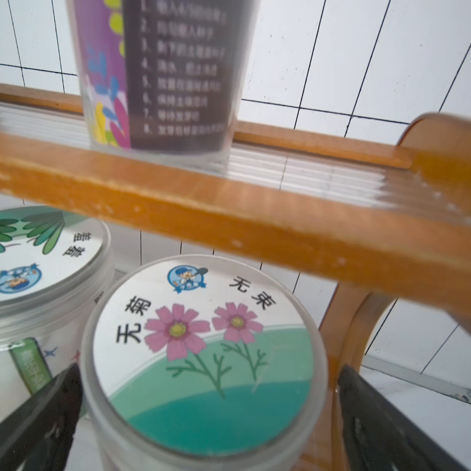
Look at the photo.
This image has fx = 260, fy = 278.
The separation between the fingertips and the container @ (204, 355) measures 0.8 in.
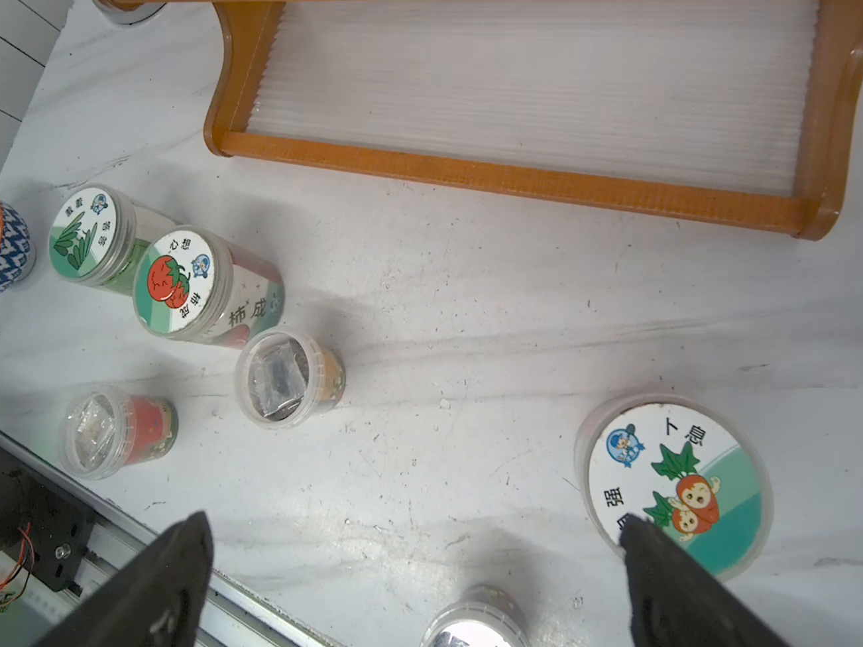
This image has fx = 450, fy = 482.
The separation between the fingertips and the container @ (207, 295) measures 11.0 in.
